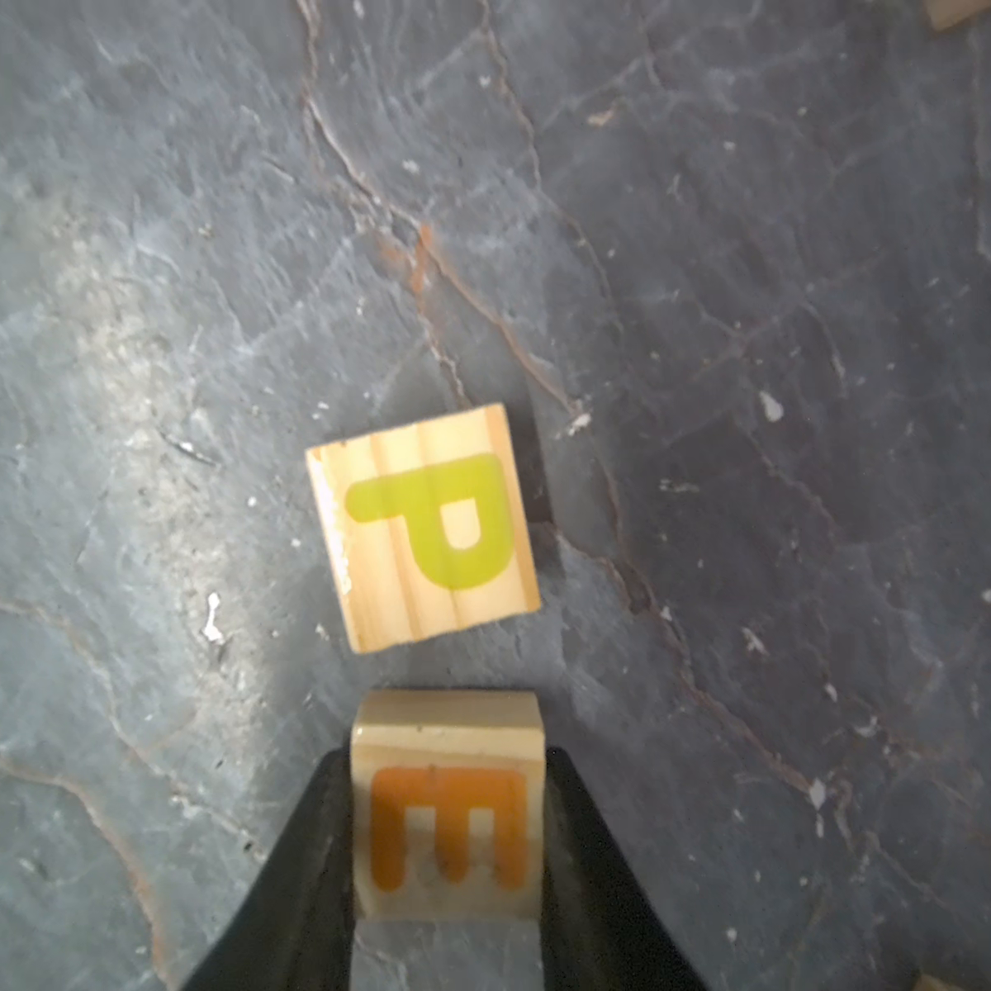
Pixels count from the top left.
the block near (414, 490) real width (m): 0.029
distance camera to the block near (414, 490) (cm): 8.1
